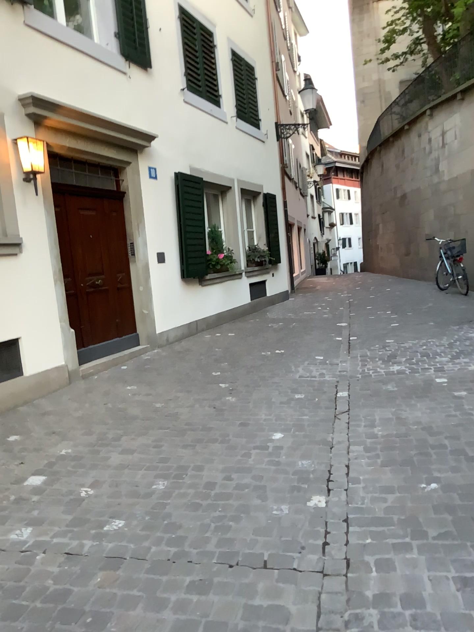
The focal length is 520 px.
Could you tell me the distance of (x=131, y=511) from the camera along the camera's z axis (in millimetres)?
2689

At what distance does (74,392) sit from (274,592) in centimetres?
335

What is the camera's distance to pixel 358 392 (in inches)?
174

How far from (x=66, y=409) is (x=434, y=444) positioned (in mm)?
2885

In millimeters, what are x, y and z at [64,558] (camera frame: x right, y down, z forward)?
(-757, 1098, 2312)

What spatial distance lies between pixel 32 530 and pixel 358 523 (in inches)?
61.8

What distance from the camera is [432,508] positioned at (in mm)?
2484

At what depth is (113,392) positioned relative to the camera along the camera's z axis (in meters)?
4.83

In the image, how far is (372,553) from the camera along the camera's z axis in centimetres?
220

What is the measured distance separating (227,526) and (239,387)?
2344 mm

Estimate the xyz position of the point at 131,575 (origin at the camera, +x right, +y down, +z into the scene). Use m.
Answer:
(-0.43, 1.10, 2.16)

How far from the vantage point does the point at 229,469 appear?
3129 mm

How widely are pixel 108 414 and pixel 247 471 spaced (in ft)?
5.14

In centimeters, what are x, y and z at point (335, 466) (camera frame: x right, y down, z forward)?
(58, 92, 307)

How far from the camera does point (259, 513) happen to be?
102 inches

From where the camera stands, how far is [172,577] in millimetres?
2129

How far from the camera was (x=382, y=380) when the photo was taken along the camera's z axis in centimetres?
466
